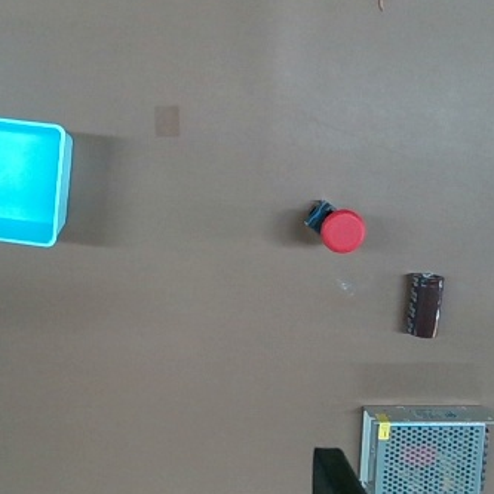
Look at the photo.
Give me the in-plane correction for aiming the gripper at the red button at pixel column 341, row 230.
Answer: Just 14.9 centimetres right and 4.6 centimetres up.
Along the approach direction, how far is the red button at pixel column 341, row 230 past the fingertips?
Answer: Roughly 34.5 centimetres ahead of the tips.
